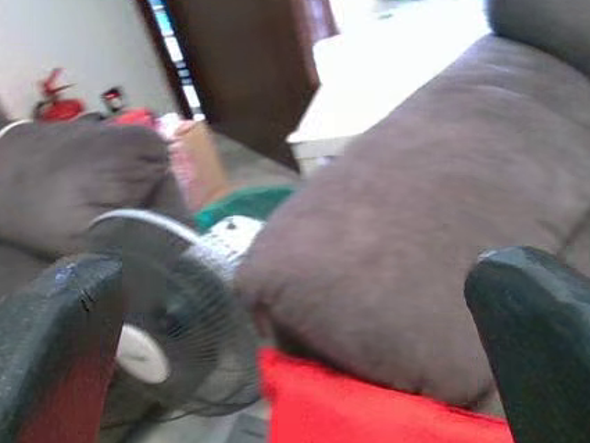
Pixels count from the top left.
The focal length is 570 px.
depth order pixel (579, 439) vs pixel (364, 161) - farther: pixel (364, 161)
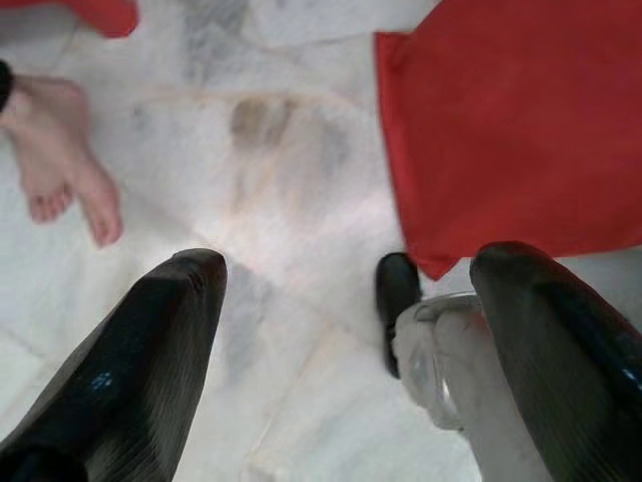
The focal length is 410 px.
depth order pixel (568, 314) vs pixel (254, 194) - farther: pixel (254, 194)
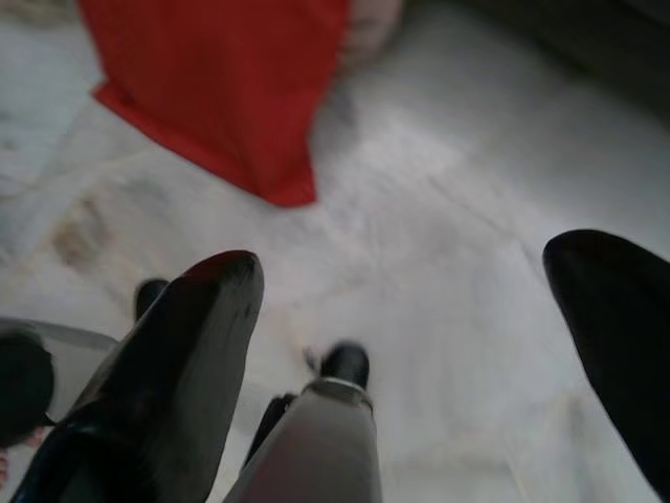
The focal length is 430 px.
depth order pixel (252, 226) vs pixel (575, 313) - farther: pixel (252, 226)
